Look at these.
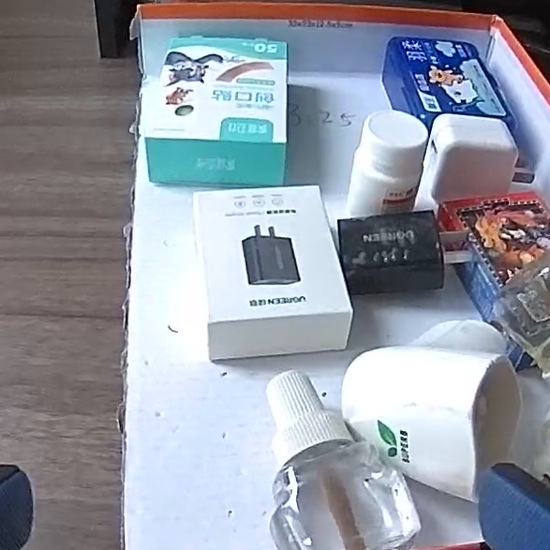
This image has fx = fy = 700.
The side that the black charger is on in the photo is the right.
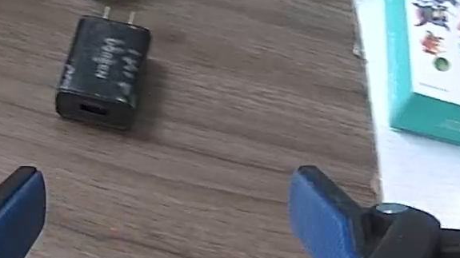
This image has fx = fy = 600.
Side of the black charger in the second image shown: left.
